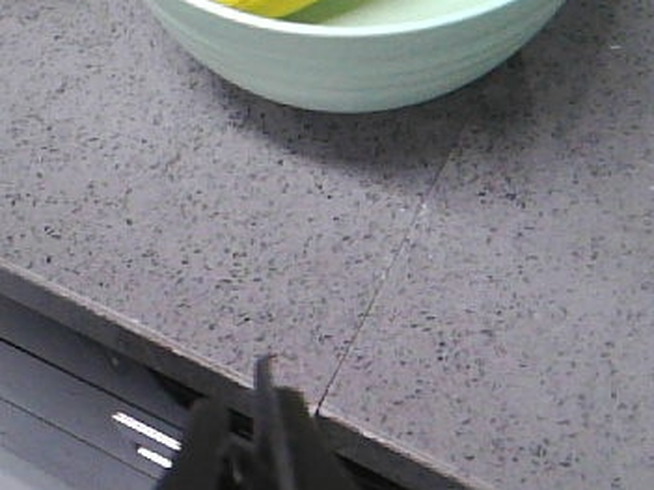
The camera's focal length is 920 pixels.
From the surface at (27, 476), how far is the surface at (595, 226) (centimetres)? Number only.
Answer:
105.8
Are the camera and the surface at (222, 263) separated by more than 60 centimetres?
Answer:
No
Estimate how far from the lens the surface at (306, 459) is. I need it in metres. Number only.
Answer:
0.096
